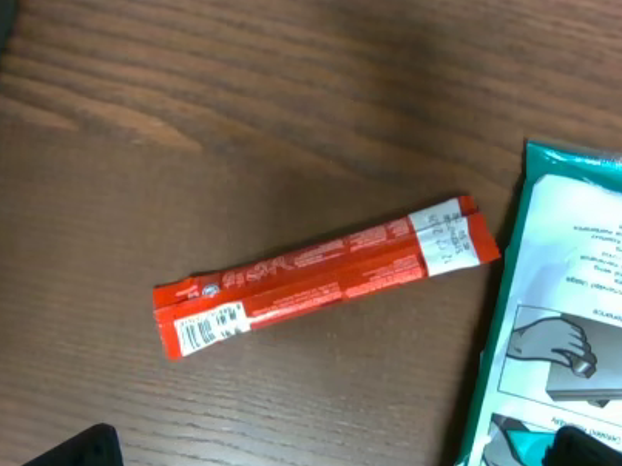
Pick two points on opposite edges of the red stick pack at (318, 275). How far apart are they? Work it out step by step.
Actual size ≈ 15.7 cm
Endpoints: (159, 325), (484, 224)
Size in the image = √((484 - 159)² + (325 - 224)²) = 340 px
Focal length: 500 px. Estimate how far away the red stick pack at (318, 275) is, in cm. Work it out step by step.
Distance = focal length × actual size / size in the image = 500 × 15.7 / 340 = 23.1 cm
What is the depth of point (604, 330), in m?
0.202
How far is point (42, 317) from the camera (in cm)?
23.2
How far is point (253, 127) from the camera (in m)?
0.243
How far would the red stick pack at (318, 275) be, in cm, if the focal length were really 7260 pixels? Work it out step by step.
Distance = focal length × actual size / size in the image = 7260 × 15.7 / 340 = 335.2 cm
